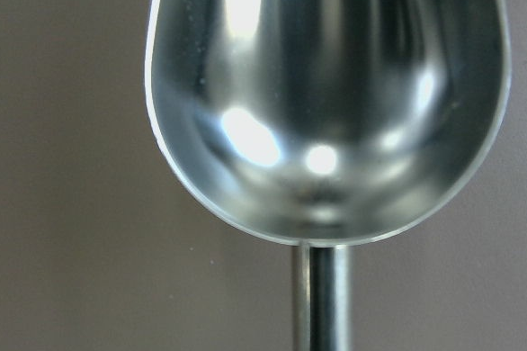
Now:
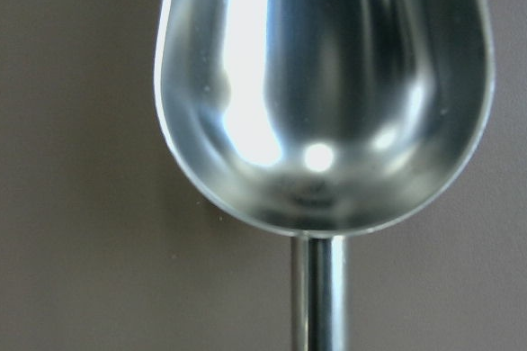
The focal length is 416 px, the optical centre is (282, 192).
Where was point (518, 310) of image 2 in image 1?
[470, 338]
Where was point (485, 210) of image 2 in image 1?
[434, 249]
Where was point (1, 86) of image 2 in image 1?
[16, 153]
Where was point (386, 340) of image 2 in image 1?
out of view
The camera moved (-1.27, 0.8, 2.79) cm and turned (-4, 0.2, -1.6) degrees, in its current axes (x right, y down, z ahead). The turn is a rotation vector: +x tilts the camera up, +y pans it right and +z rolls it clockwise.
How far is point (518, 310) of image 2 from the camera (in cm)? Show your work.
In image 1: (470, 338)
Lens distortion: small
With the camera's turn undone = (470, 338) rotated by (4, -0.2, 1.6) degrees = (460, 311)
Disparity in x = 460 - 518 = -58 px
Pixels from centre = 460 - 282 = 178 px
Depth = (focal length · move right - pixels from centre · move ahead) / disparity = (416 · (-1.27) - 178 · 2.79) / (-58) = (-528.32 - 496.62) / (-58) = -1024.94 / (-58) = 17.7 cm
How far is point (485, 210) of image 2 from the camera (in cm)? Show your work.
In image 1: (434, 249)
Lens distortion: small
With the camera's turn undone = (434, 249) rotated by (4, -0.2, 1.6) degrees = (430, 224)
Disparity in x = 430 - 485 = -55 px
Pixels from centre = 430 - 282 = 148 px
Depth = (focal length · move right - pixels from centre · move ahead) / disparity = (416 · (-1.27) - 148 · 2.79) / (-55) = (-528.32 - 412.92) / (-55) = -941.24 / (-55) = 17.1 cm
